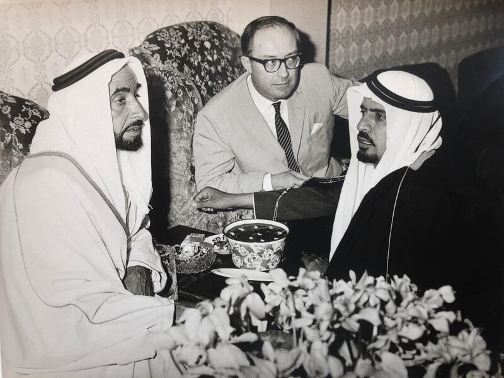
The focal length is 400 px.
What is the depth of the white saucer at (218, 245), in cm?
122.1
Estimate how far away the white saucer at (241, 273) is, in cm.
108.3
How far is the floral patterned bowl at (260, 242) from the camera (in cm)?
107.2
